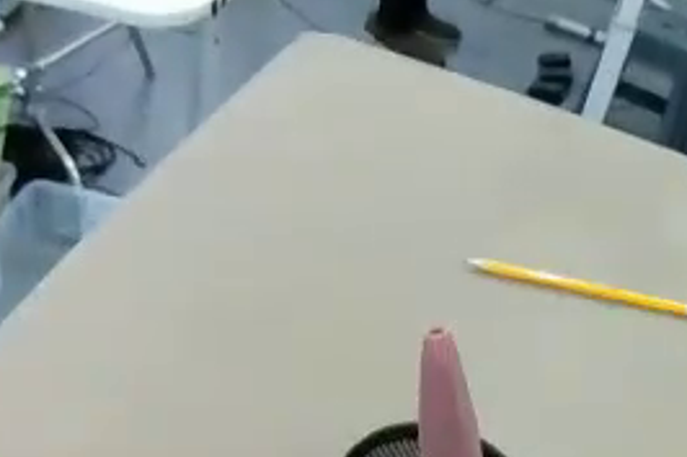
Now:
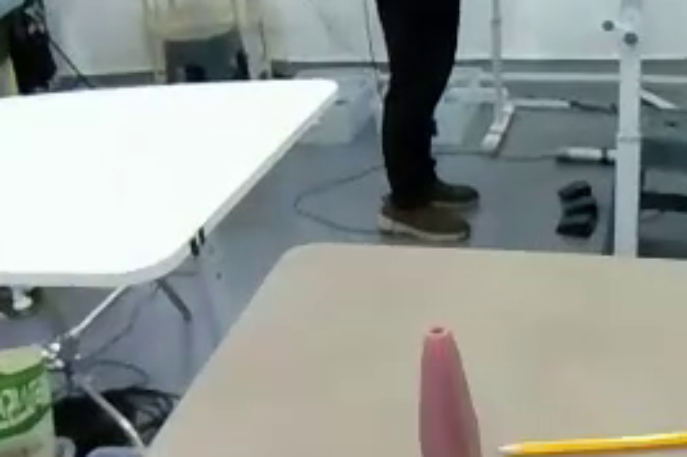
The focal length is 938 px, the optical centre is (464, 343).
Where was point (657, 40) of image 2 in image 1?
out of view
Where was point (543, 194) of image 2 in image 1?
[524, 54]
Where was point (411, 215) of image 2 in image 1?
[394, 37]
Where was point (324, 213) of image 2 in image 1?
[308, 11]
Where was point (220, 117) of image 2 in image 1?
out of view
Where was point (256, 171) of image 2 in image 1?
out of view
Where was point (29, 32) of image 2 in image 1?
out of view
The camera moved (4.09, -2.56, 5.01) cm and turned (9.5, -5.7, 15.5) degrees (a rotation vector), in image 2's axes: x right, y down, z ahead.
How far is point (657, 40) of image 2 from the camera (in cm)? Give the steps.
Match in image 1: out of view, so can't triangulate
Depth ≈ 392.3 cm
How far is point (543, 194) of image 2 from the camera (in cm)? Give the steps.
Match in image 1: (524, 54)
Lens distortion: too large to triangulate
Depth ≈ 311.6 cm
